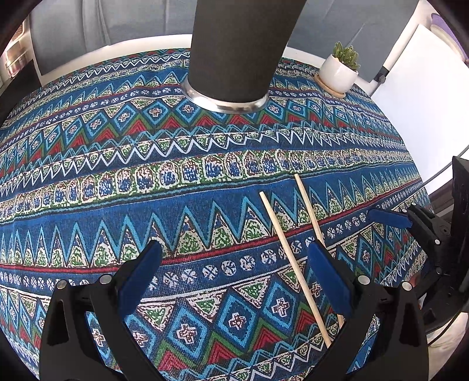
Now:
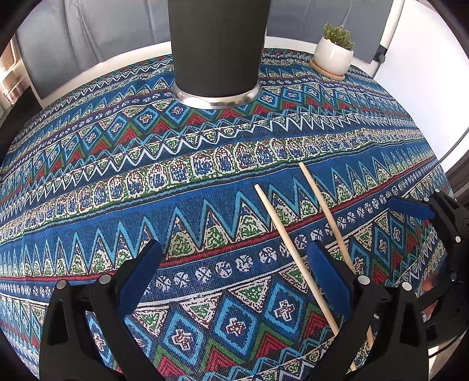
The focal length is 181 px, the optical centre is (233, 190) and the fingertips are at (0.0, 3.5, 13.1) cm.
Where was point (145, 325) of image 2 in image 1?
[149, 320]
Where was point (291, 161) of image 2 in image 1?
[292, 172]
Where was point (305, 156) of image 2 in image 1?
[304, 169]
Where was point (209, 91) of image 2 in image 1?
[221, 95]
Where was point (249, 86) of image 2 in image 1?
[260, 95]
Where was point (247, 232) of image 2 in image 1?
[251, 235]
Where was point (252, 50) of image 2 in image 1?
[269, 62]
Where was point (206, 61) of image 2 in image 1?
[226, 66]
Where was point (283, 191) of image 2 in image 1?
[284, 199]
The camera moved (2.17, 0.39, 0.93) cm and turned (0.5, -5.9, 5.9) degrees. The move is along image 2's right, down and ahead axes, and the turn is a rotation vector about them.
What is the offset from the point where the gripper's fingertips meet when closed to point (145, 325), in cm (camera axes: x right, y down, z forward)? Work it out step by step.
In image 1: (149, 320)
Lens distortion: too large to triangulate
Depth by eye ≈ 8.7 cm
Right of the camera ≈ -6.1 cm
Down from the camera ≈ 9.3 cm
From the fingertips = (right, down, depth) - fingertips = (-6.1, 9.3, 8.7) - (0.0, 3.5, 13.1) = (-6.1, 5.8, -4.4) cm
Would the fingertips close on that exact spot? no
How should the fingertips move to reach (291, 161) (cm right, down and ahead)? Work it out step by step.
In image 1: (292, 172)
Lens distortion: small
Without the rotation = (292, 172) rotated by (-0.5, 5.9, -5.9) degrees = (311, 166)
Disparity in x = 311 - 291 = 20 px
Pixels from centre = 311 - 233 = 78 px
Depth = (focal length × move right - pixels from centre × move ahead) / disparity = (181 × 2.17 - 78 × 0.93) / 20 = (392.77 - 72.54) / 20 = 320.23 / 20 = 16.0 cm
Right of the camera ≈ 5.3 cm
Down from the camera ≈ -2.7 cm
From the fingertips = (right, down, depth) - fingertips = (5.3, -2.7, 16.0) - (0.0, 3.5, 13.1) = (5.3, -6.2, 2.9) cm
Would the fingertips close on that exact spot? no
